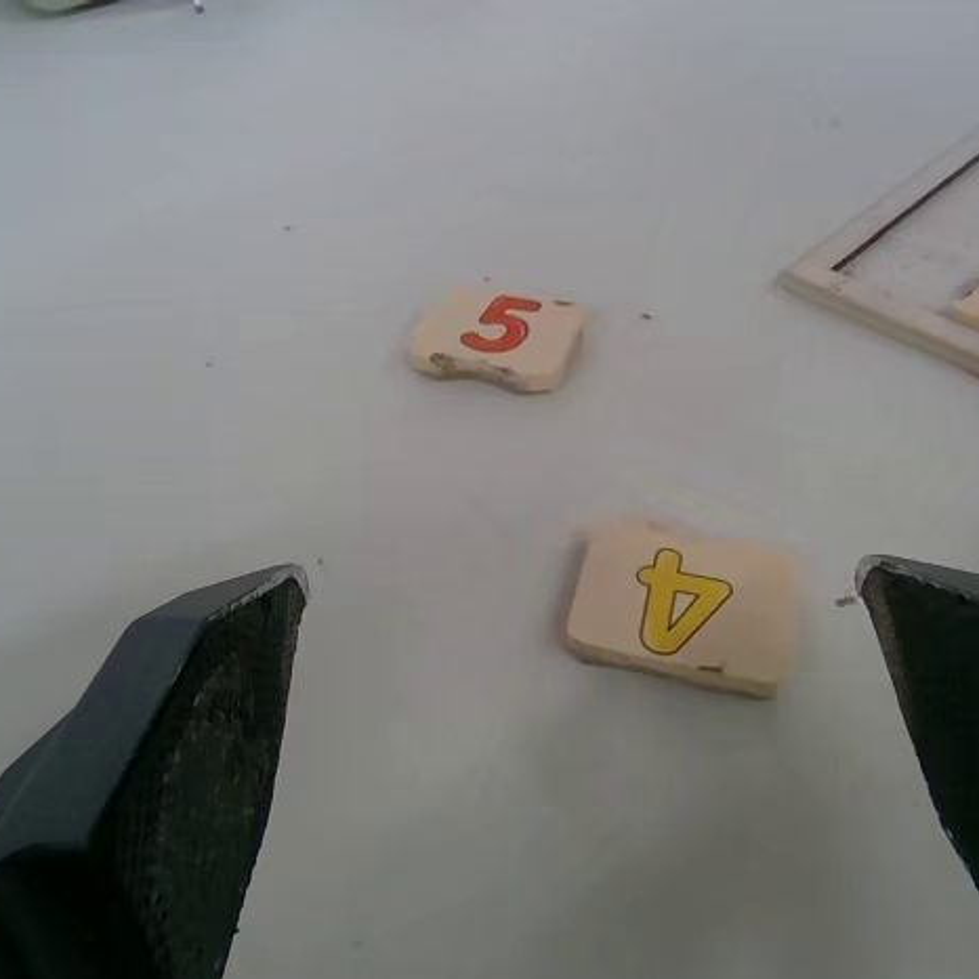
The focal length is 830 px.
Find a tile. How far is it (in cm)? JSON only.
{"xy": [698, 610], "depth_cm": 13.2}
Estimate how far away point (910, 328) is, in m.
0.183
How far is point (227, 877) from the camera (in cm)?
7.5
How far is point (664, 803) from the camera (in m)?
0.117
